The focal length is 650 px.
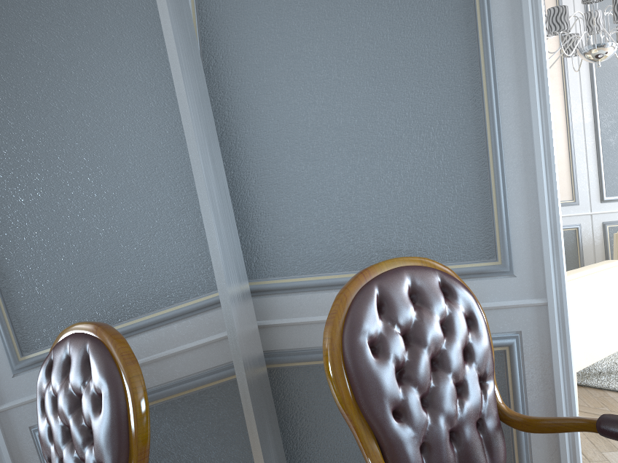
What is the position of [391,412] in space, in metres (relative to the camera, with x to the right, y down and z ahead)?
(0.17, 0.38, 1.37)

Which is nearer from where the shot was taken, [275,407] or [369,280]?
[369,280]

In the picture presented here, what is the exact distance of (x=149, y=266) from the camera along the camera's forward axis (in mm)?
1023

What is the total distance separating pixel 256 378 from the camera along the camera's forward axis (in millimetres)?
1557

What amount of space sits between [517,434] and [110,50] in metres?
1.39

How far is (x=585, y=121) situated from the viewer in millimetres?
5172

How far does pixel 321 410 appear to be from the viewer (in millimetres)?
1771

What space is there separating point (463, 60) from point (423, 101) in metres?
0.15

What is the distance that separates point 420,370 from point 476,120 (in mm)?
686

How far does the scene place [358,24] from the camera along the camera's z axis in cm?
170

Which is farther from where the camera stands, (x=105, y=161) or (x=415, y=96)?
(x=415, y=96)

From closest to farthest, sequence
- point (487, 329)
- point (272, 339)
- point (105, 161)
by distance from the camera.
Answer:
1. point (105, 161)
2. point (487, 329)
3. point (272, 339)

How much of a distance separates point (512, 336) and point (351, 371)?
0.57 meters

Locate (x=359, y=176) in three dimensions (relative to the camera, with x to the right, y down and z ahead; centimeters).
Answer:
(14, -15, 173)

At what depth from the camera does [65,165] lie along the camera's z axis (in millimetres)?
796

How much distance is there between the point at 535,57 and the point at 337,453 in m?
1.19

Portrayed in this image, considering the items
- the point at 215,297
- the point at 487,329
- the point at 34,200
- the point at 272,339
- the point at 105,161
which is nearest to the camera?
the point at 34,200

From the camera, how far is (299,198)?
5.72ft

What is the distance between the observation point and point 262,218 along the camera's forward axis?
5.75ft

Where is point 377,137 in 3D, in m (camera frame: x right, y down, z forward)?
(0.18, -0.25, 1.72)

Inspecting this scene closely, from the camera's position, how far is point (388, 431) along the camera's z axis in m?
1.35

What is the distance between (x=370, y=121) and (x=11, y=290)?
123 centimetres
